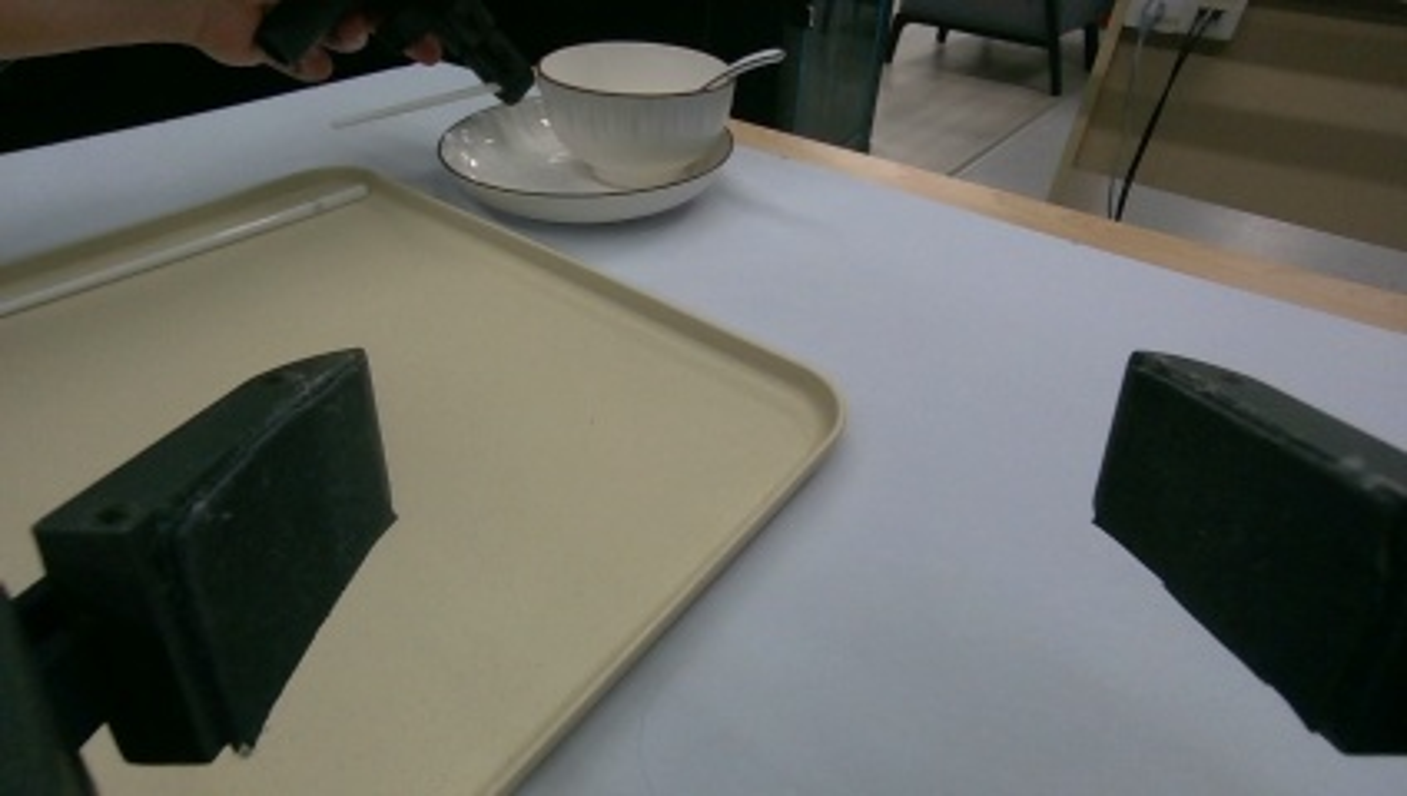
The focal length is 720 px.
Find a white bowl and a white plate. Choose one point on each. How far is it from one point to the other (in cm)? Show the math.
White bowl: pixel (638, 121), depth ≈ 39.3 cm
White plate: pixel (506, 157), depth ≈ 47.9 cm
Difference across the image ≈ 9.6 cm
Depth difference = 47.9 - 39.3 = 8.6 cm
Total distance = √(difference across the image² + depth difference²) = √(9.6² + 8.6²) = 12.9 cm
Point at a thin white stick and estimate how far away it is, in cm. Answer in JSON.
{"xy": [287, 217], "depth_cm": 40.9}
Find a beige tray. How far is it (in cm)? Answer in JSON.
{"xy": [608, 436], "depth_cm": 27.9}
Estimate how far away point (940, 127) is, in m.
2.57
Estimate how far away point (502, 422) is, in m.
0.28
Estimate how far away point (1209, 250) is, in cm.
46.6
